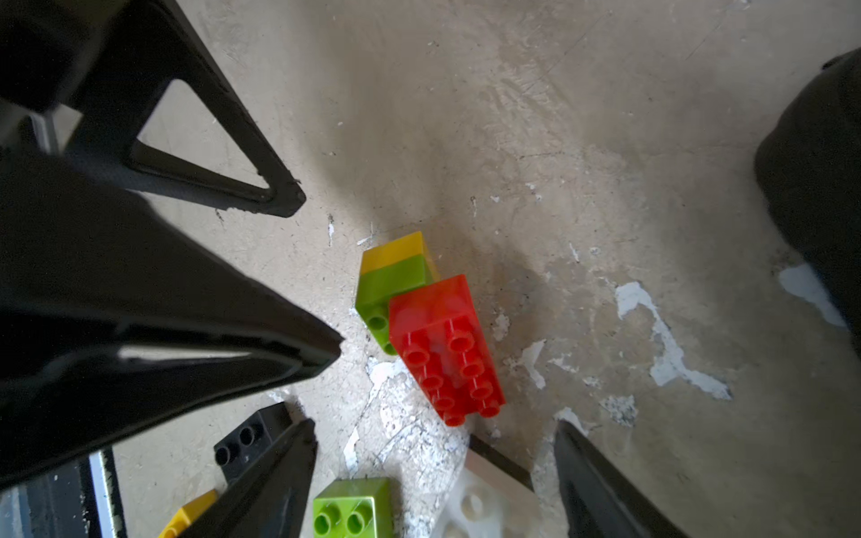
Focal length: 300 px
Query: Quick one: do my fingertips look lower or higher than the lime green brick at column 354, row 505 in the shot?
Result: higher
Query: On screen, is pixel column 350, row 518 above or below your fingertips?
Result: below
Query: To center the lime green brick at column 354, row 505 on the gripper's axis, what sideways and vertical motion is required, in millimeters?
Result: left 35; down 64
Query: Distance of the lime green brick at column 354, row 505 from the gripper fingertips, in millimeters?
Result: 75
